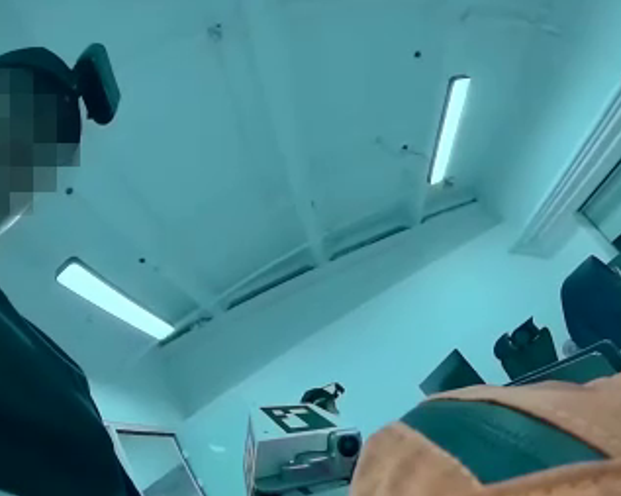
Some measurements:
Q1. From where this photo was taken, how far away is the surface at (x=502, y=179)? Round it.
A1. Looks like 142 in.

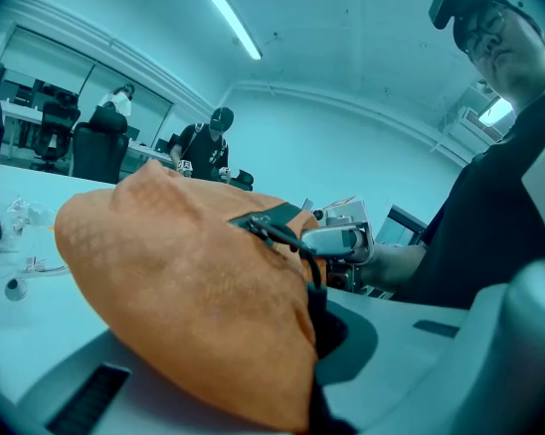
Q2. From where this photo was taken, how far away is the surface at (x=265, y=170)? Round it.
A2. Looks like 101 in.

